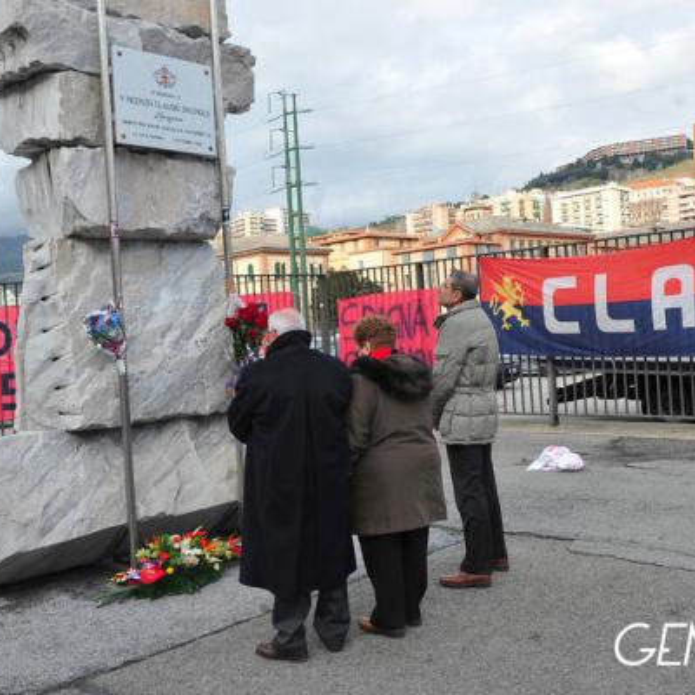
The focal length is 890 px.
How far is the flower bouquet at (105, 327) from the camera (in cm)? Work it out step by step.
Endpoints: (111, 303), (111, 356)
Real size ≈ 33.2 cm
Apparent size = 356 - 303 = 53 px
Depth = focal length · real size / apparent size = 890 · 33.2 / 53 = 557.5 cm
